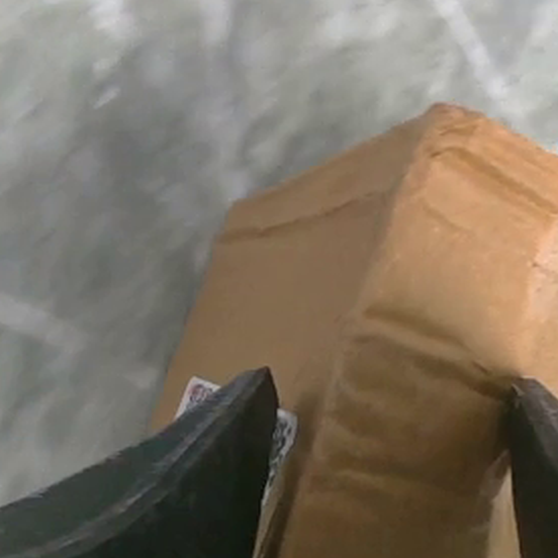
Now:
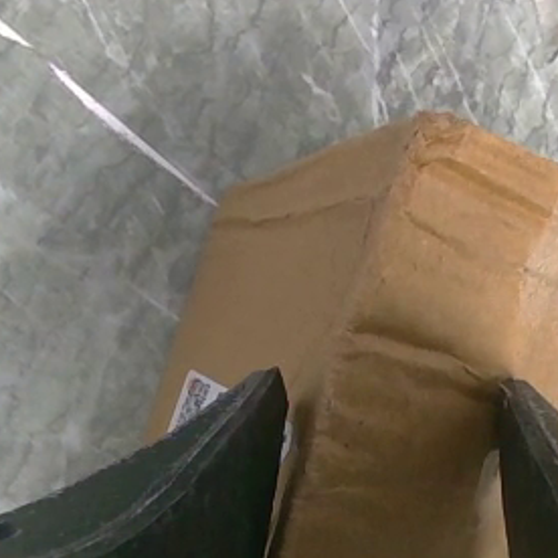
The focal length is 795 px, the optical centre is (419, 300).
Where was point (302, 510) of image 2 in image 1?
moved
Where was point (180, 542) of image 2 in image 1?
on the gripper
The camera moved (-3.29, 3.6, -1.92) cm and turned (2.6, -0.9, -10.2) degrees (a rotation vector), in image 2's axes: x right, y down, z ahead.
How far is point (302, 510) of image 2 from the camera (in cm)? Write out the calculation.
Match in image 1: it moved, so can't triangulate
Depth by eye ~ 12.5 cm
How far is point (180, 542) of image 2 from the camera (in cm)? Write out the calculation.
Match in image 1: it moves with the camera, so can't triangulate
Depth by eye ~ 8.8 cm
